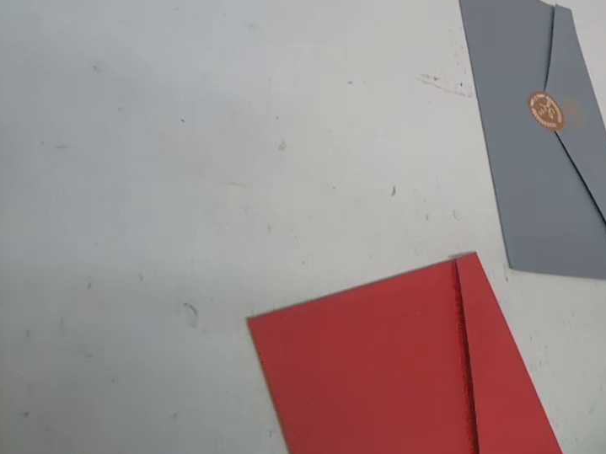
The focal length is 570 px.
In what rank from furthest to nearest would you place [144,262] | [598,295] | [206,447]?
[598,295]
[144,262]
[206,447]

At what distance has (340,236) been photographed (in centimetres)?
26.3

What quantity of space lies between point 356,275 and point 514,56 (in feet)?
0.678

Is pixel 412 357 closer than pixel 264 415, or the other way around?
pixel 264 415

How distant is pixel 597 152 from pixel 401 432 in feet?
0.765

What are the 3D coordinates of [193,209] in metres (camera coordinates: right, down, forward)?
(-0.038, -0.006, 0.248)

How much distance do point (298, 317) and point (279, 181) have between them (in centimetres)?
5.8

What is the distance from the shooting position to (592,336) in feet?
0.928

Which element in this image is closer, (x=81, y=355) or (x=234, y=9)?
(x=81, y=355)

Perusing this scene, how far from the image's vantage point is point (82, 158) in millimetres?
244

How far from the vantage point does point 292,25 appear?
307 millimetres

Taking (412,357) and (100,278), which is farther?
(412,357)

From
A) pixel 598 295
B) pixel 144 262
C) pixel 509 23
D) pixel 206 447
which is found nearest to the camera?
pixel 206 447

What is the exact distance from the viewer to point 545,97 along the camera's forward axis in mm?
358

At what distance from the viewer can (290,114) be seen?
11.11 inches

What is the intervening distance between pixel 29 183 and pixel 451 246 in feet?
0.551

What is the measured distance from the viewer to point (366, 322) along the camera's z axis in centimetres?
24.8

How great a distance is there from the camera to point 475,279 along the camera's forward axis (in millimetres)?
275

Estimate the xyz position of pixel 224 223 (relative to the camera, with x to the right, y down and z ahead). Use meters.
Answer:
(-0.027, -0.001, 0.249)

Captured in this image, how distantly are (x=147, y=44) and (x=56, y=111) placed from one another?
4.7 cm

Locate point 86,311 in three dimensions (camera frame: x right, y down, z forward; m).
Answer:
(-0.065, 0.025, 0.222)

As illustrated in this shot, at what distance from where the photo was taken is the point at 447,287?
26.8 cm

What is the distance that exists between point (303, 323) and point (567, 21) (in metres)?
0.330
